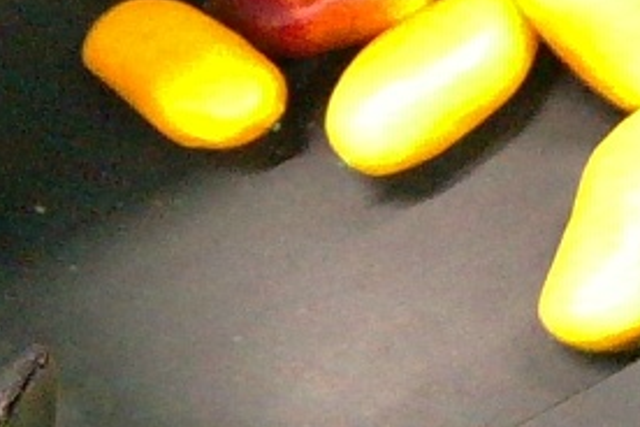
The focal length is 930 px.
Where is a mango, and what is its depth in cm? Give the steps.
Pixel: (430, 73)
Edge pixels: (329, 144), (526, 22)
Size in the image = sqrt((526 - 329)**2 + (144 - 22)**2) = 232 px
True size ~ 10.1 cm
Depth = focal length * true size / size in the image = 930 * 10.1 / 232 = 40.5 cm
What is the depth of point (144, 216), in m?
0.457
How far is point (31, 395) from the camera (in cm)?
9.1
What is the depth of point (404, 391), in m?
0.384
